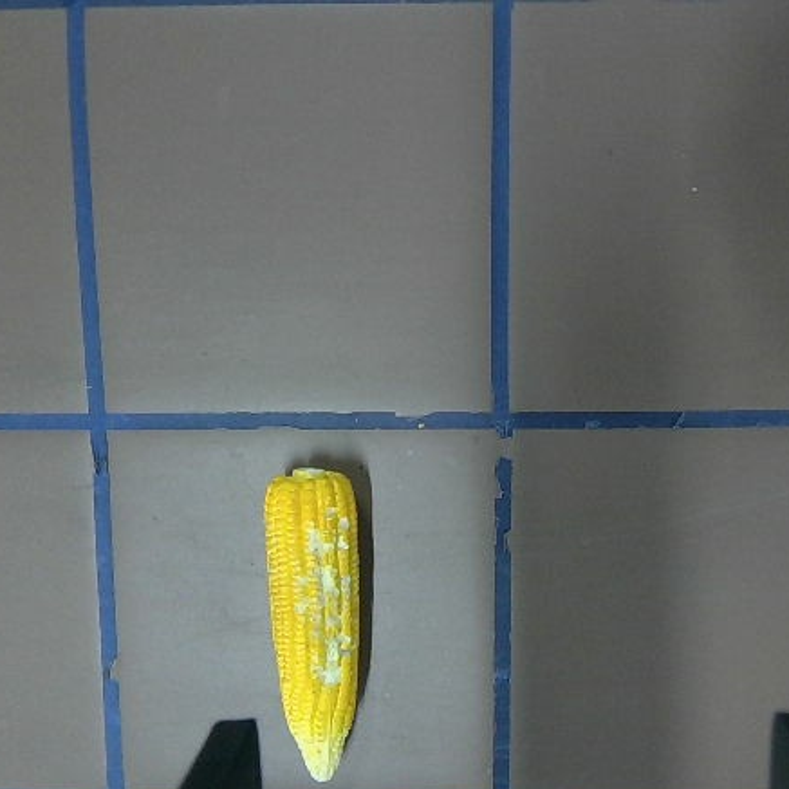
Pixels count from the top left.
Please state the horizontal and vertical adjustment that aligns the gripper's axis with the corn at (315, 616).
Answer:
8.5 centimeters left, 7.4 centimeters down.
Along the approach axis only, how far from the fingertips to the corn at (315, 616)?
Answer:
29.0 centimeters.
